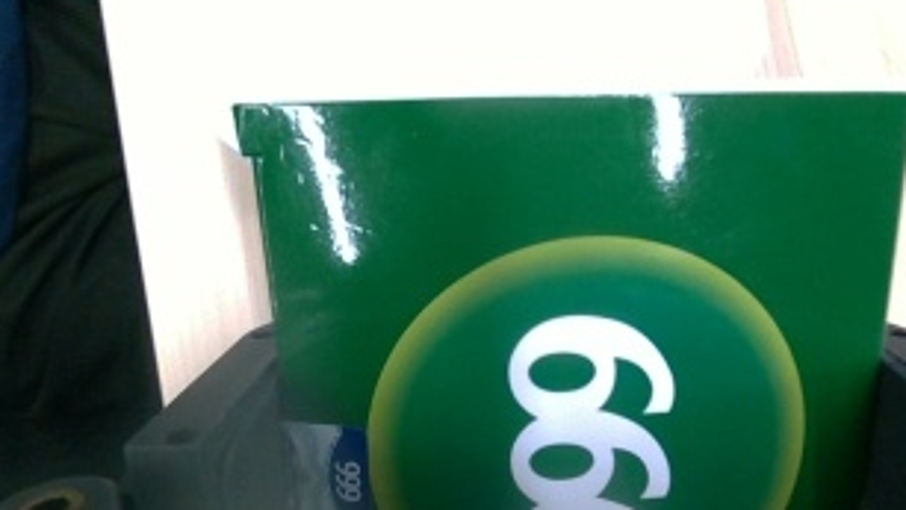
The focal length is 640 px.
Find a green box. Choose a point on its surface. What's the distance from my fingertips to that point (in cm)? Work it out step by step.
Where the fingertips would meet: pixel (565, 358), depth ≈ 11.2 cm
Green box: pixel (579, 272), depth ≈ 7.6 cm
Forward = object depth - fingertip depth = 7.6 - 11.2 = -3.6 cm
Right of the fingertips ≈ -0.1 cm
Down from the fingertips ≈ -1.3 cm
Straight-line distance = sqrt(forward^2 + right^2 + down^2) = sqrt((-3.6)^2 + (-0.1)^2 + (-1.3)^2) = 3.8 cm
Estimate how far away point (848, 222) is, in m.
0.075
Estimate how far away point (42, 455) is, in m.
0.448
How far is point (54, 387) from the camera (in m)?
0.382
